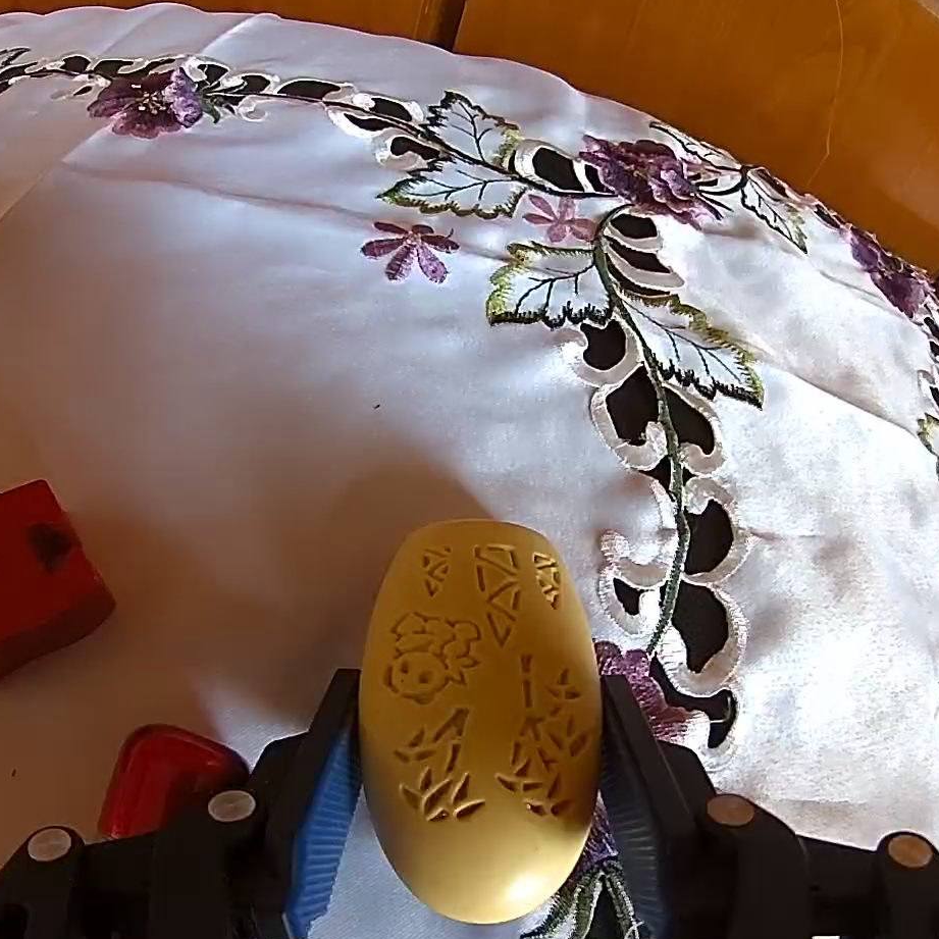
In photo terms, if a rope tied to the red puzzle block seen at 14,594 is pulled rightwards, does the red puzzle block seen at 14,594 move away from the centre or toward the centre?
toward the centre
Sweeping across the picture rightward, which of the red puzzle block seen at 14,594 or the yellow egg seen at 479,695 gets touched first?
the red puzzle block
